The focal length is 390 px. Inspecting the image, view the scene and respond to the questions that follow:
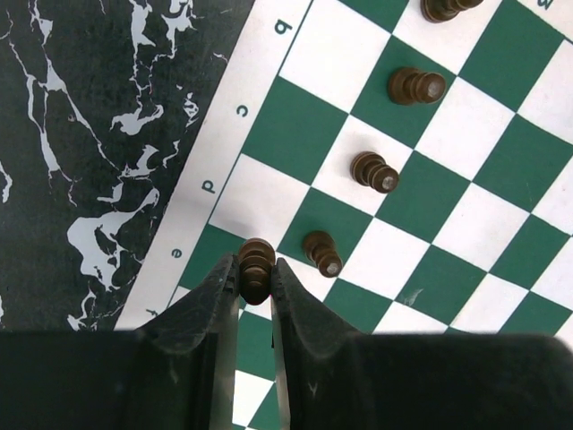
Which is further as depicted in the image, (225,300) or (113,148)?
(113,148)

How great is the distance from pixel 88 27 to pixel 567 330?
0.997 ft

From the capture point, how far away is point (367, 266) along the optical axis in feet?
0.674

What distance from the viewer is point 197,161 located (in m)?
0.173

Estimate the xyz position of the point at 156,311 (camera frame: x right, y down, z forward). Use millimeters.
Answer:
(-67, 49, 194)

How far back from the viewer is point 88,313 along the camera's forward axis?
0.189 metres

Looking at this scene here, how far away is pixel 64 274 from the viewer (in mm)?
181

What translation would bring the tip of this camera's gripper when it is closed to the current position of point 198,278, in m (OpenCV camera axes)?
(-0.032, 0.013, 0.043)

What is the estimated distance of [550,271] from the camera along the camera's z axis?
0.743 feet

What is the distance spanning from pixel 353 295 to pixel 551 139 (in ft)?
0.409

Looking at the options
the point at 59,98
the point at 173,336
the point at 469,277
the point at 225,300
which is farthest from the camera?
the point at 469,277

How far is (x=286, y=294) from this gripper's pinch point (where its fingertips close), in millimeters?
48

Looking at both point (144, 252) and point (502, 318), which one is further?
point (502, 318)

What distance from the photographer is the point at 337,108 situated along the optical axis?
0.175 meters

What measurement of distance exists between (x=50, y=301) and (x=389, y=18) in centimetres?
20.5

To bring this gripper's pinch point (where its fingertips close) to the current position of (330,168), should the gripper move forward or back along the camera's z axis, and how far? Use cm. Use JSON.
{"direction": "forward", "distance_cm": 3.5}

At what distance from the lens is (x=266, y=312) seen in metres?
0.205

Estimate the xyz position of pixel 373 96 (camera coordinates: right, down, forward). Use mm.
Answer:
(39, -53, 176)

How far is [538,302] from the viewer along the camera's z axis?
233mm

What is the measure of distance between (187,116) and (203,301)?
0.099 m

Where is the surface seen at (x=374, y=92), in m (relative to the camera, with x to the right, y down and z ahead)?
(0.039, -0.054, 0.176)

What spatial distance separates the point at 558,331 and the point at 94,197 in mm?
274

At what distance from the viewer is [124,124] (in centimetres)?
16.3

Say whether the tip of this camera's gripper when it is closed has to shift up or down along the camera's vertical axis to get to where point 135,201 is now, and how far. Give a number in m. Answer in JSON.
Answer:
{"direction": "up", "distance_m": 0.026}

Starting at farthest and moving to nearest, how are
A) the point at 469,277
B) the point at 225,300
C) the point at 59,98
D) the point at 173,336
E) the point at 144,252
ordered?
the point at 469,277
the point at 144,252
the point at 59,98
the point at 225,300
the point at 173,336

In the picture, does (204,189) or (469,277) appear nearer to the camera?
(204,189)
